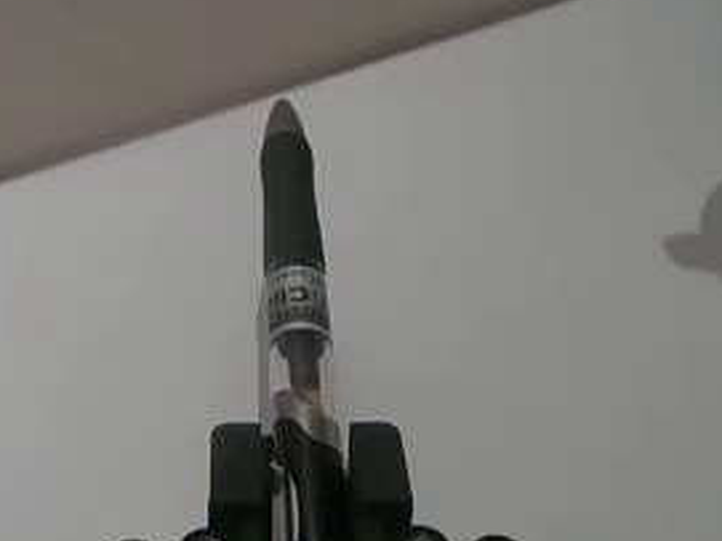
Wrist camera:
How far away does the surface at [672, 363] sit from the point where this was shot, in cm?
25.9 centimetres.

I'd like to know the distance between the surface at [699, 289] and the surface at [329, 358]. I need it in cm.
13.1 centimetres.

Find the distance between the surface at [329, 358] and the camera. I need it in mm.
188 millimetres.

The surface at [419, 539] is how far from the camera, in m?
0.161 metres.

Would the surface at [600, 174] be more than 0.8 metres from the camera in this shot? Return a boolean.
False

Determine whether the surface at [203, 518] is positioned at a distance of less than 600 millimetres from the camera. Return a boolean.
True

